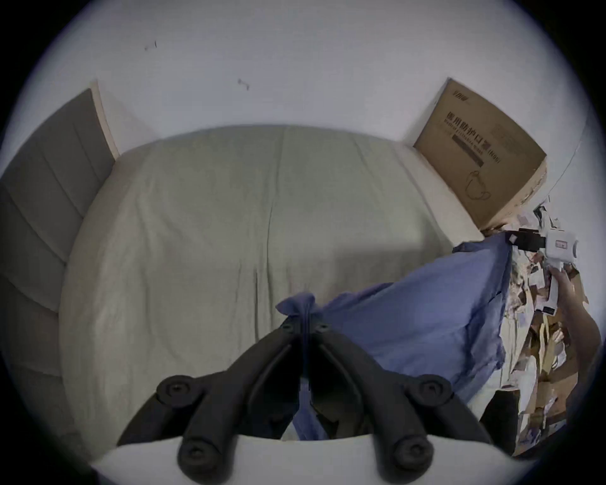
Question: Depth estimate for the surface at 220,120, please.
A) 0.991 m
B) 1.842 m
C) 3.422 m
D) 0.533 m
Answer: D

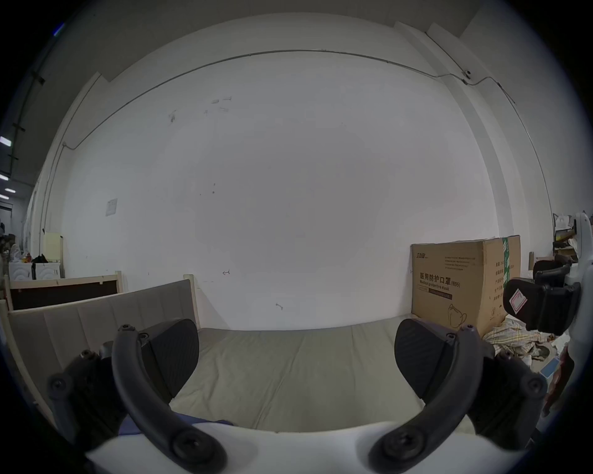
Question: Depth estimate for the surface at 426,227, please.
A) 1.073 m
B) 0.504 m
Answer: A

